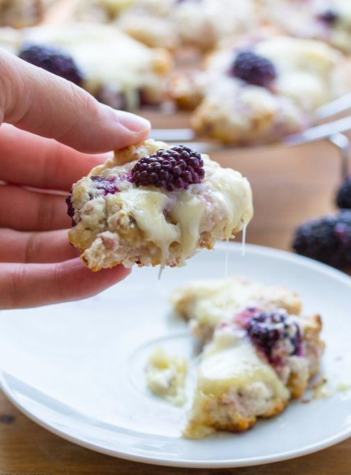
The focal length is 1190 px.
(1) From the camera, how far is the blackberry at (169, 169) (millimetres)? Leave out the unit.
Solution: 397
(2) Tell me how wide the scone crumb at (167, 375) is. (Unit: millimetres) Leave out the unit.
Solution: 16
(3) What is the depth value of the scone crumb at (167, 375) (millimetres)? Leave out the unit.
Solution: 446
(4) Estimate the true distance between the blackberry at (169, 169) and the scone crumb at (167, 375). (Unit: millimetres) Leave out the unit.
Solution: 90
